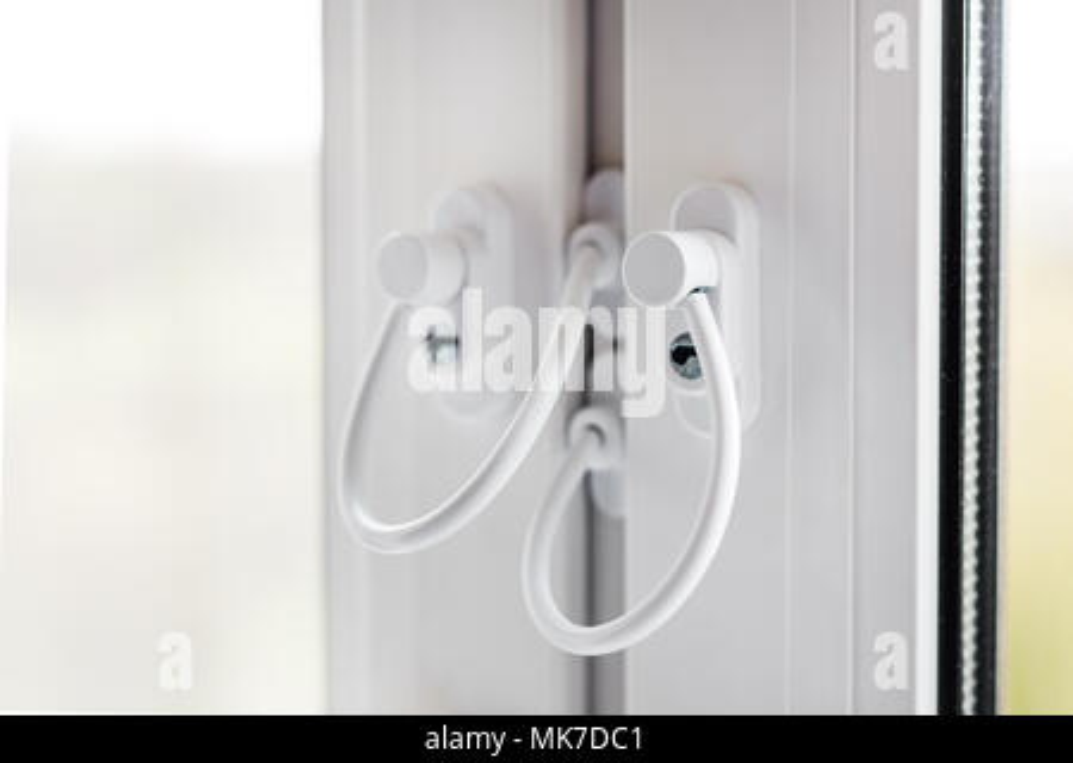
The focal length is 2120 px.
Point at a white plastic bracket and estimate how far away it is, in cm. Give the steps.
Position in the image: (733, 284)
Endpoints: (721, 184), (742, 425)
Size in pixels = sqrt((742 - 721)^2 + (425 - 184)^2) = 242 px
True size ≈ 6.1 cm
Depth = focal length * true size / size in pixels = 2120 * 6.1 / 242 = 53.4 cm
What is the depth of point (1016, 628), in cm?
53.6
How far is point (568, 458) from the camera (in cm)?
56.4
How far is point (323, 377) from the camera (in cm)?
56.4
